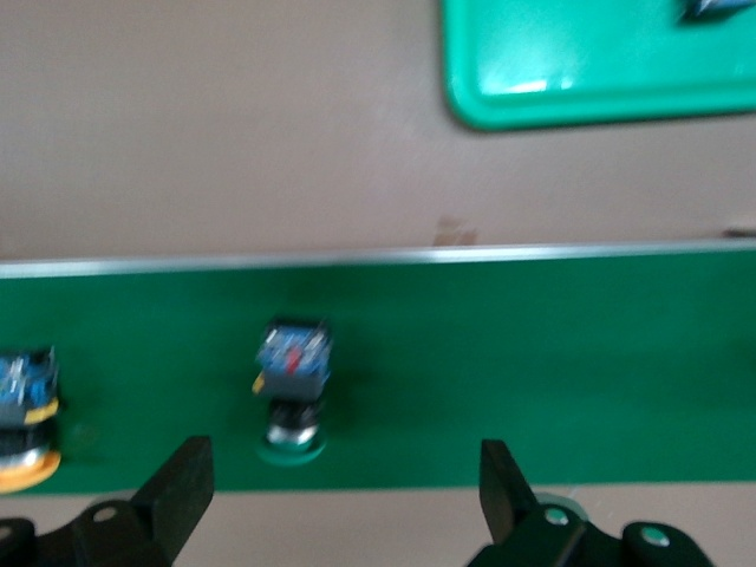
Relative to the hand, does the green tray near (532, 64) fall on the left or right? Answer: right
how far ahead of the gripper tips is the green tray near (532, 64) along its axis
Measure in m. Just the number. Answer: 0.155
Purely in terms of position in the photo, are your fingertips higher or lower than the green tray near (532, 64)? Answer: lower
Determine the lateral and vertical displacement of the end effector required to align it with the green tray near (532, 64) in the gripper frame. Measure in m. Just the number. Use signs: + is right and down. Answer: (0.111, -0.188)
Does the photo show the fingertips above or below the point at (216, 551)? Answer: above
